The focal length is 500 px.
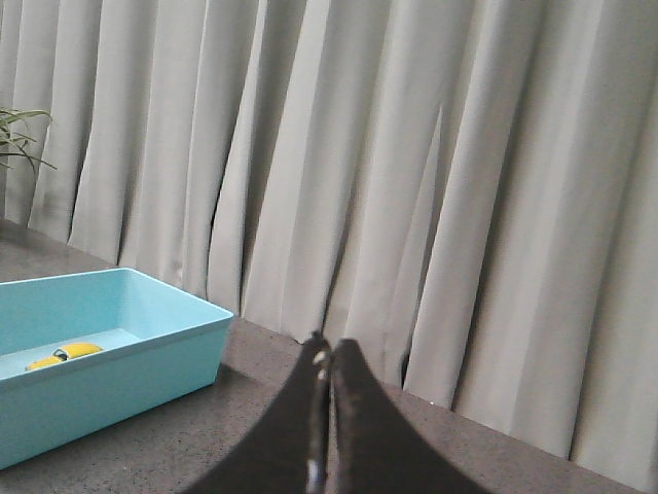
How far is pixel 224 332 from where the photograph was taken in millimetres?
679

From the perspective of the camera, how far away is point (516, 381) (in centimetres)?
69.8

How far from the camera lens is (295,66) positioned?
0.83 m

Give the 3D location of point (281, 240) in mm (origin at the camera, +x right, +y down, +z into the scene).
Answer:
(-91, 7, 881)

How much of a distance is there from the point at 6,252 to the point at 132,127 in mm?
378

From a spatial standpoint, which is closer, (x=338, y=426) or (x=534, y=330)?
(x=338, y=426)

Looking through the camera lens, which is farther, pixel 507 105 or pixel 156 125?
pixel 156 125

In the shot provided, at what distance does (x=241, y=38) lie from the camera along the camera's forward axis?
2.994 feet

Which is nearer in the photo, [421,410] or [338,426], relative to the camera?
[338,426]

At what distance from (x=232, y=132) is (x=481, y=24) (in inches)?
18.61

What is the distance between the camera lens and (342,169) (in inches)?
32.14

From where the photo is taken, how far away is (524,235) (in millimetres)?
692

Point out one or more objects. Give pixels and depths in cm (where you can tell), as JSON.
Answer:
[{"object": "beetle", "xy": [63, 355]}, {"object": "box", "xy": [123, 369], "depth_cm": 55.3}]

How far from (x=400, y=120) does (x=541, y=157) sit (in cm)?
19.9

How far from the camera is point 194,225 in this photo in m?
0.97

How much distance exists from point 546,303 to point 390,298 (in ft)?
0.72

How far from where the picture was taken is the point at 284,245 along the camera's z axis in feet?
2.88

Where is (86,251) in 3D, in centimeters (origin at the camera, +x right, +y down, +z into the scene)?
(-57.6, 3.6, 118.6)
